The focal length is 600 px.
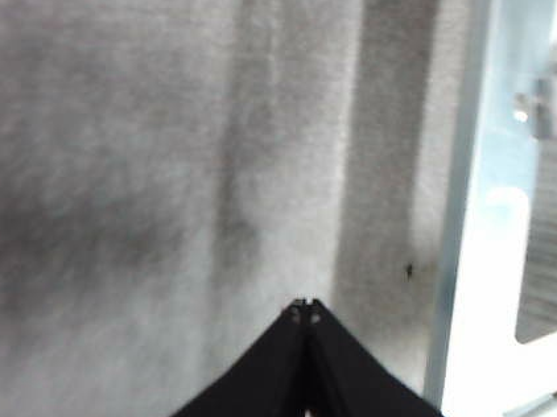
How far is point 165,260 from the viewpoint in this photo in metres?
0.143

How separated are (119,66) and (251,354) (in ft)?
0.219

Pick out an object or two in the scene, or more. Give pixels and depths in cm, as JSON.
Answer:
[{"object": "table", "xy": [71, 145], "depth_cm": 12.5}]

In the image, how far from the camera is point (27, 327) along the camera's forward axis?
0.412 ft

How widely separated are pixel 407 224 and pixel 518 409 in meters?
0.068

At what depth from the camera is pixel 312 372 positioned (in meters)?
0.109

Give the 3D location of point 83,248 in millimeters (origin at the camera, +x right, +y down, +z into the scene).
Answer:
(-41, 9, 130)

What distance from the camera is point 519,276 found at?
0.168 metres

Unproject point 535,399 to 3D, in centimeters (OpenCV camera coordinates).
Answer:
(8.5, 6.3, 19.6)

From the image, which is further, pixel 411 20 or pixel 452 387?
pixel 411 20

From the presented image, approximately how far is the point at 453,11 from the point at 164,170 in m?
0.112

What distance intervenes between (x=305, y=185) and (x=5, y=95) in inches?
3.09

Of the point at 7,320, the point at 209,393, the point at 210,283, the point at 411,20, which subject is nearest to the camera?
the point at 209,393

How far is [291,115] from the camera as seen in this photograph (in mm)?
158

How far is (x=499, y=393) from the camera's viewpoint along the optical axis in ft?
0.573

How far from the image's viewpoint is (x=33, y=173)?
0.121m

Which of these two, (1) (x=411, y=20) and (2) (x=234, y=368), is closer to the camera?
(2) (x=234, y=368)

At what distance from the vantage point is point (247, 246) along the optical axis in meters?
0.157
